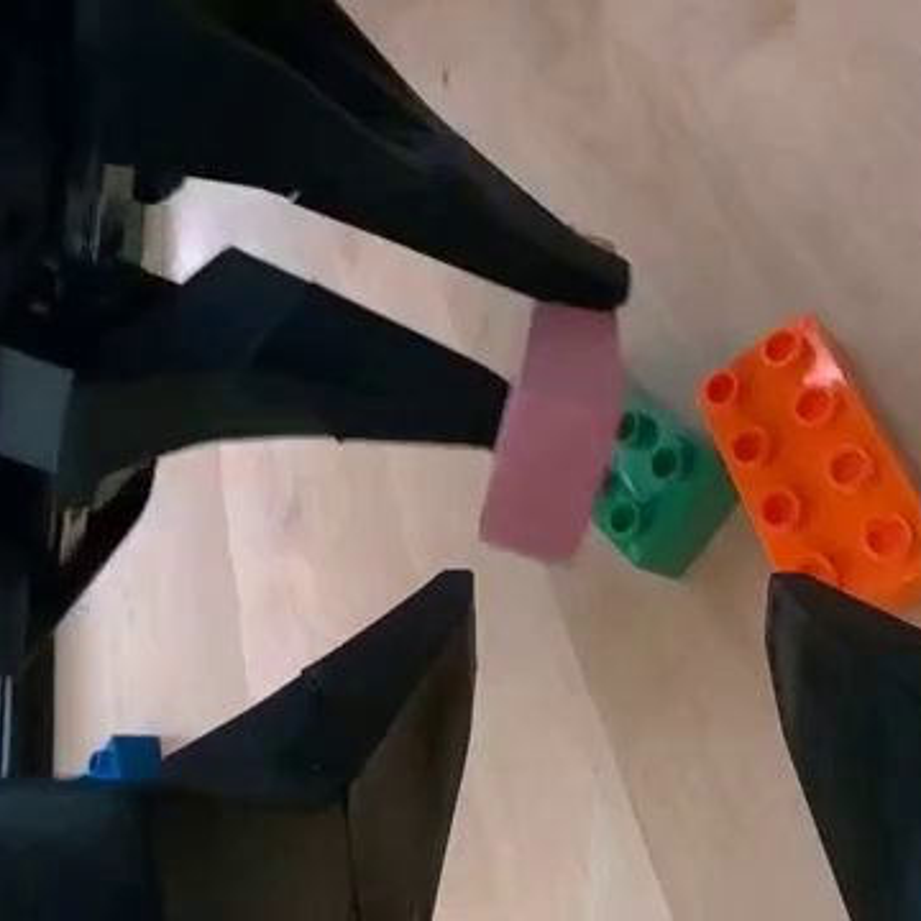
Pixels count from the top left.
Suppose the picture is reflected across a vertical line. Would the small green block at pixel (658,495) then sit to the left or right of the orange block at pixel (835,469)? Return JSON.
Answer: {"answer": "right"}
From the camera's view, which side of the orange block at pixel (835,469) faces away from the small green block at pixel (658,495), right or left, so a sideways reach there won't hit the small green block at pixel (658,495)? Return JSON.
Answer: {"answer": "right"}
